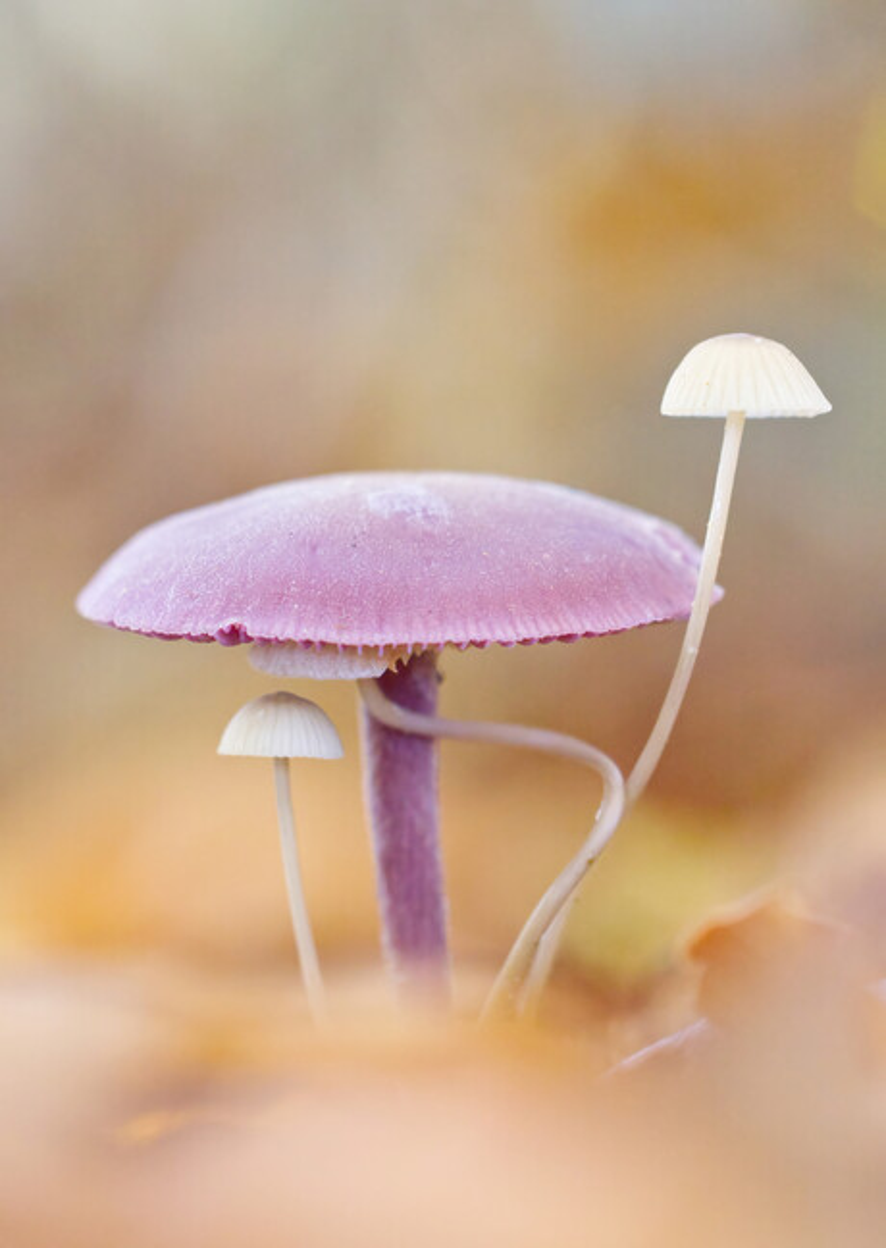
distance camera the tall white mushroom at (727, 397)
Round it. -> approx. 0.11 m
Can you estimate how long the pink mushroom cap at (395, 565) is? Round it. -> approx. 0.04 m
what length is the thin white stem at (673, 690)
Round it. -> approx. 0.04 m
